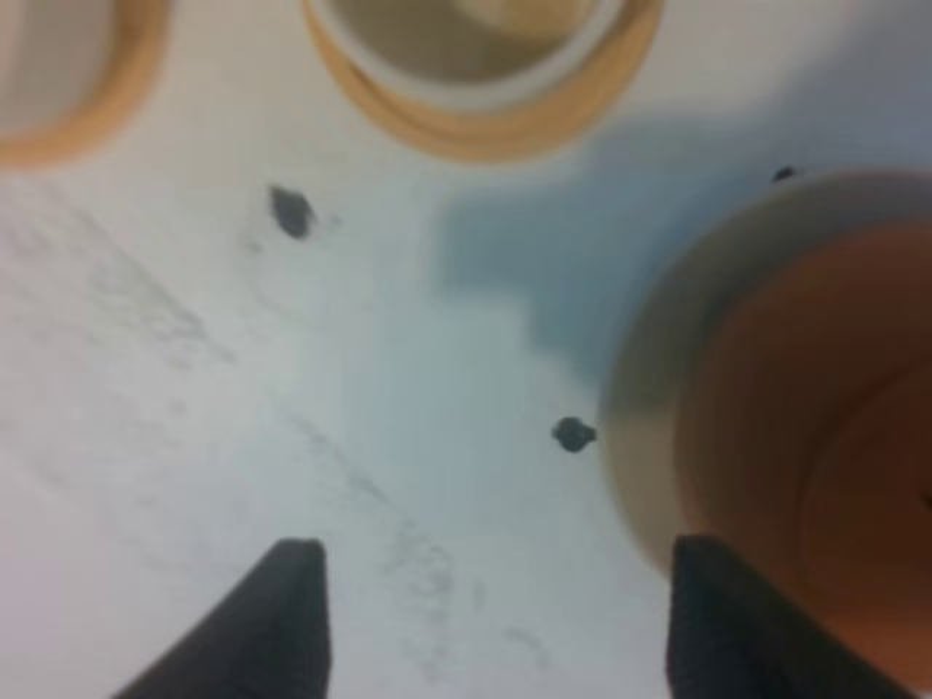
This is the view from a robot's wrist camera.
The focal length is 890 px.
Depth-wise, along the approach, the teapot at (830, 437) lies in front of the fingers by 24 millimetres.
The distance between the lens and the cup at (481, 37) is 176 millimetres.
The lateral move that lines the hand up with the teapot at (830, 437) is 55 millimetres right.
